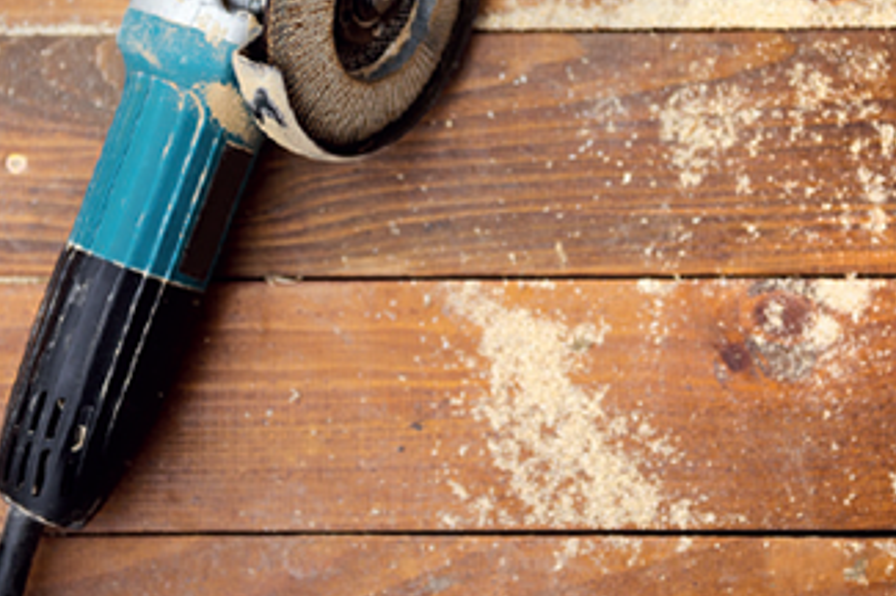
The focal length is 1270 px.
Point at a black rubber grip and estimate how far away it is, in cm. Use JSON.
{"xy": [89, 384], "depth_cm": 50.3}
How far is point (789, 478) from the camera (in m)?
0.553
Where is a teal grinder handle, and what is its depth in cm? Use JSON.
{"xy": [128, 274], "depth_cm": 50.3}
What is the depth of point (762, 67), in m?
0.564
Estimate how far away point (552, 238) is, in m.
0.562
